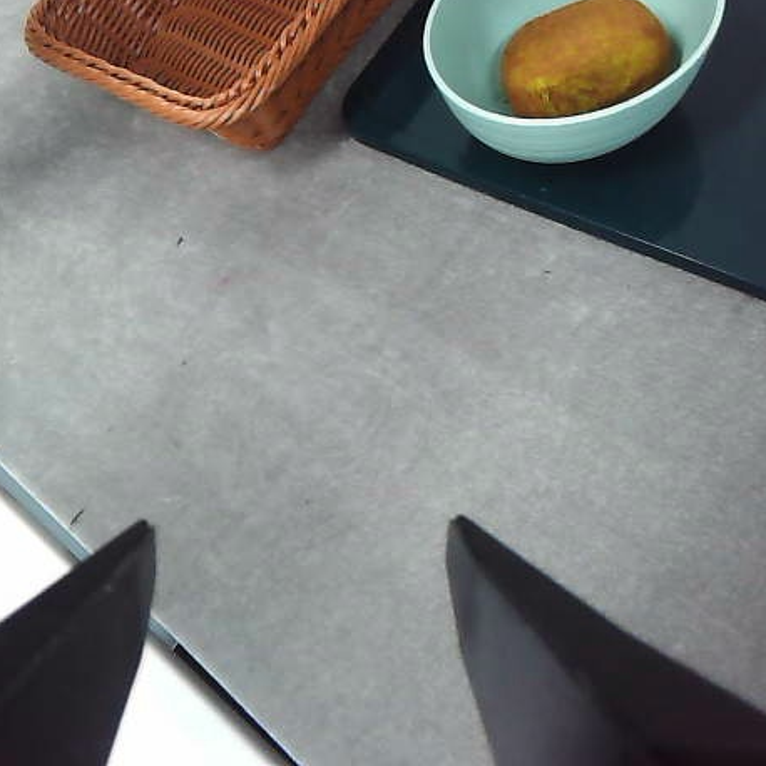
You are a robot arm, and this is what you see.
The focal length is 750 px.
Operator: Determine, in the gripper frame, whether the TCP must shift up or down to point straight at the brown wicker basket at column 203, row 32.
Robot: Up
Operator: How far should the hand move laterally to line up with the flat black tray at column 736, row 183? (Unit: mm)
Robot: Right: 185 mm
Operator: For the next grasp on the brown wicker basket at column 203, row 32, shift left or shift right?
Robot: Left
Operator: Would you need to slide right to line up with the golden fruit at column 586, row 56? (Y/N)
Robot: Y
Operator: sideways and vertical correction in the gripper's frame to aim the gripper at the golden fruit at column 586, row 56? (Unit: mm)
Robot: Right: 120 mm, up: 77 mm
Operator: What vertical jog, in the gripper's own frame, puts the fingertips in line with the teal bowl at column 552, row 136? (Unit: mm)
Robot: Up: 47 mm
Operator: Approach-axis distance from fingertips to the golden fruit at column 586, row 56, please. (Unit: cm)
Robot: 23.8 cm
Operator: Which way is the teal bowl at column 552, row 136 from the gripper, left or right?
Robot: Right
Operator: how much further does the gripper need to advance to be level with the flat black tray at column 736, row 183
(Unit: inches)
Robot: 8.7 in
